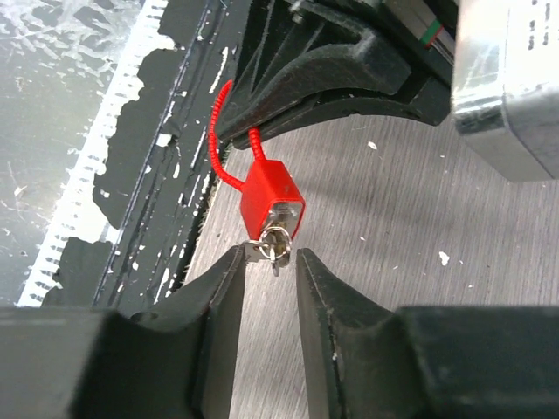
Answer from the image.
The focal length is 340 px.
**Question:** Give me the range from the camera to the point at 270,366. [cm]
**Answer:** Approximately 26.0 centimeters.

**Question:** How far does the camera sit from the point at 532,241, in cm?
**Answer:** Somewhere near 25.7 centimeters.

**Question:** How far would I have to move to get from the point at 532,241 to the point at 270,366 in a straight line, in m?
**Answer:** About 0.220 meters.

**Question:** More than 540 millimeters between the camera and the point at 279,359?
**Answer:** No

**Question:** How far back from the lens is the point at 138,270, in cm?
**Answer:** Its depth is about 28.8 centimeters.

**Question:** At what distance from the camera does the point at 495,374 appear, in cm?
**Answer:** Around 3.1 centimeters.

